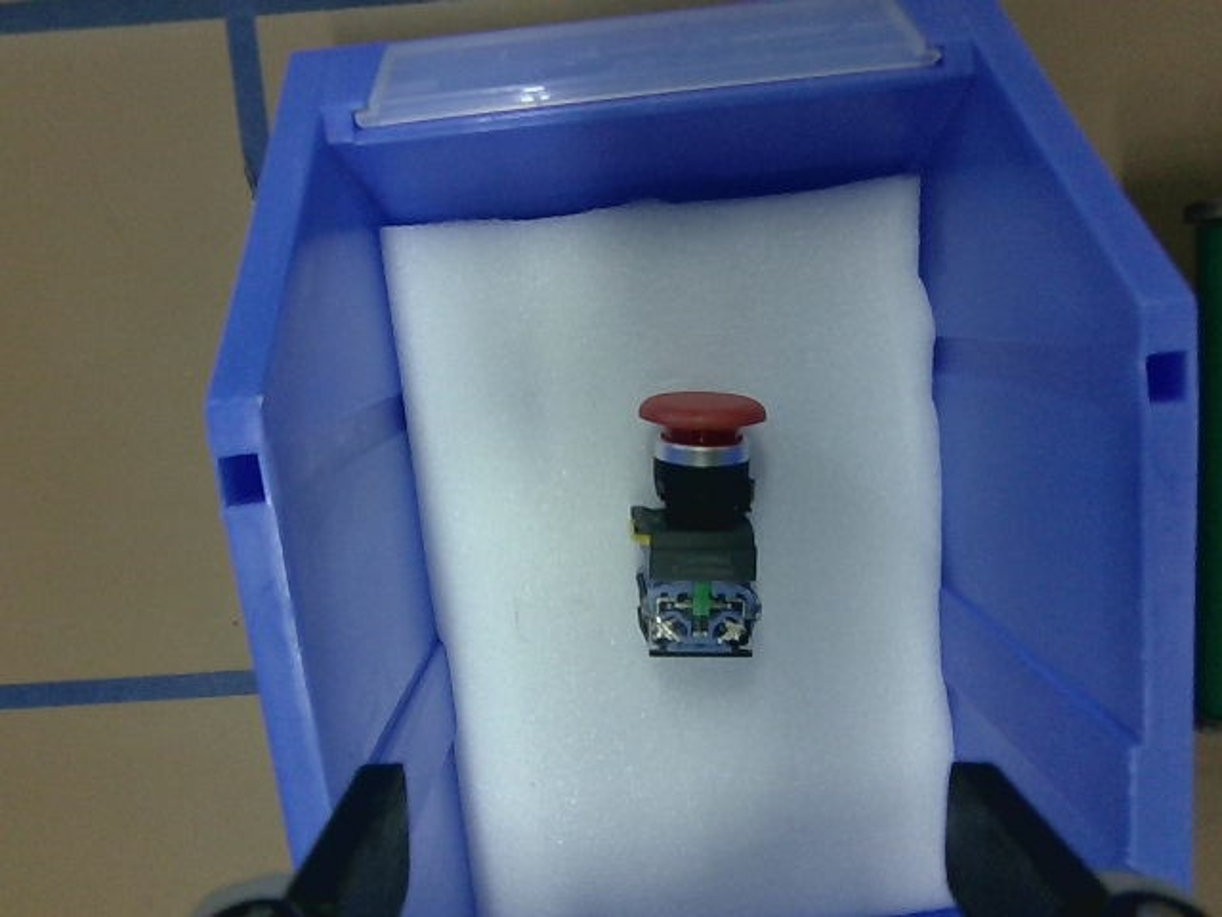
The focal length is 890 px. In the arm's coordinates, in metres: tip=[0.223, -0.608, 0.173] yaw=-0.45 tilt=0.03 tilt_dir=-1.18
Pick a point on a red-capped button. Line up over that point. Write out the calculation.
Red-capped button: pixel (697, 419)
Where the gripper would land: (652, 604)
Gap right in the image ~ 0.014 m
Gap up in the image ~ 0.057 m
Image right, in the arm's axes = (cos(yaw), sin(yaw)) = (cos(-0.45), sin(-0.45)) = (0.900, -0.435)
Image up, in the arm's axes = (-sin(yaw), cos(yaw)) = (0.435, 0.900)
Move = gap right * image right + gap up * image up = 0.014 * (0.900, -0.435) + 0.057 * (0.435, 0.900) = (0.037, 0.045) m
New position = tip + move = (0.223, -0.608) + (0.037, 0.045) = (0.260, -0.563) m
Distance to move = sqrt(0.037**2 + 0.045**2) = 0.058 m
Lined up to begin with (within 0.02 m)? 0.058 >= 0.02, so no
